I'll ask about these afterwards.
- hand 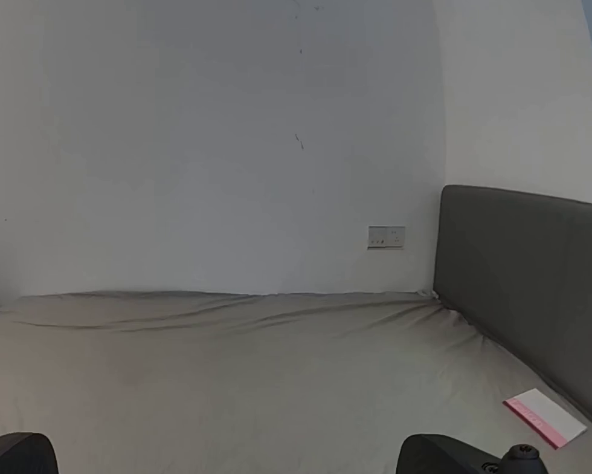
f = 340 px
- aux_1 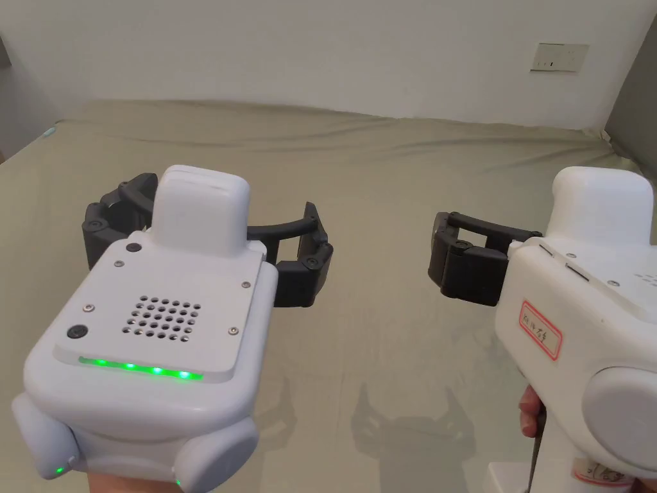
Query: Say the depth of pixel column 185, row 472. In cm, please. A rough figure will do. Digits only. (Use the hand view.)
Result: 50
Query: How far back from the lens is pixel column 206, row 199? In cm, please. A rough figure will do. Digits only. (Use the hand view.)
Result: 137
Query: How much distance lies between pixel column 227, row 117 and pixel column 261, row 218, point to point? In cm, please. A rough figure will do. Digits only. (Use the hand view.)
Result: 44
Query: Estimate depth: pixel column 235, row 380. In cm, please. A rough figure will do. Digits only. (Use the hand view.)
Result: 82
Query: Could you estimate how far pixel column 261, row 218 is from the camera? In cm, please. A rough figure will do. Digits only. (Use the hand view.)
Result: 141
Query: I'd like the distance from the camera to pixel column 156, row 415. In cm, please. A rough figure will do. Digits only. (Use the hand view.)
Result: 64
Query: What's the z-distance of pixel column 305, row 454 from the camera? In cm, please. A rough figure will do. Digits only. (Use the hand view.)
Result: 58
